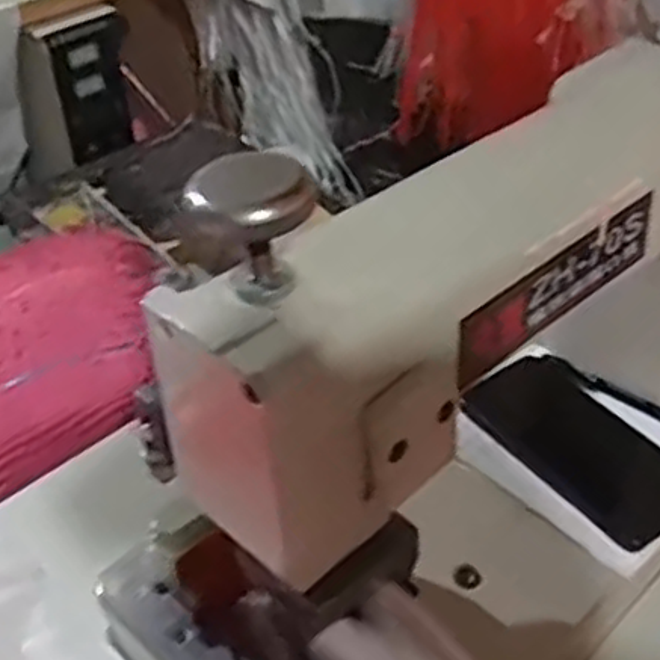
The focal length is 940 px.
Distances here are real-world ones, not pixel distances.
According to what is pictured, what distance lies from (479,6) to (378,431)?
2.768ft

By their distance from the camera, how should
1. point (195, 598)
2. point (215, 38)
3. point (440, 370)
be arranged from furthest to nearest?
point (215, 38), point (195, 598), point (440, 370)

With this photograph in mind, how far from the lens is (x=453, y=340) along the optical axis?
1.400 ft

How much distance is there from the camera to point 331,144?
161.4 centimetres

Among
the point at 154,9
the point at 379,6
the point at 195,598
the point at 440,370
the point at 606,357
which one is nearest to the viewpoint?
the point at 440,370

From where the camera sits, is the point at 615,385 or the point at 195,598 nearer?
the point at 195,598

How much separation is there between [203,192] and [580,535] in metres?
0.345

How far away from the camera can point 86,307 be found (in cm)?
115.3

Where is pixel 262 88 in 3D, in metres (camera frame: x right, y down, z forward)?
(-0.123, -0.438, 1.698)

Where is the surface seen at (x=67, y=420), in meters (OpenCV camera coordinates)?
(-0.277, 0.095, 1.008)

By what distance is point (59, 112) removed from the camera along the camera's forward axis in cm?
166.7

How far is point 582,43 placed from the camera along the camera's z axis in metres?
1.093

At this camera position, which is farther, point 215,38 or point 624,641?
point 215,38

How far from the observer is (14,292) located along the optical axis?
120.3cm

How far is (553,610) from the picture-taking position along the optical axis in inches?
21.89

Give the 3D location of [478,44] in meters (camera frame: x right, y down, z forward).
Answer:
(0.182, -0.350, 1.139)

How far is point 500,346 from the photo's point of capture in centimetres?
45.8

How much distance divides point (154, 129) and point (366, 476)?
1.605 m

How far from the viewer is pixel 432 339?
0.415m

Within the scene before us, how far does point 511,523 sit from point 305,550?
206mm

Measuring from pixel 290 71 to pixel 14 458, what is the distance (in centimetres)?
86.5

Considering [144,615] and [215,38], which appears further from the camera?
[215,38]

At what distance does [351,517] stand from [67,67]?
1.388m
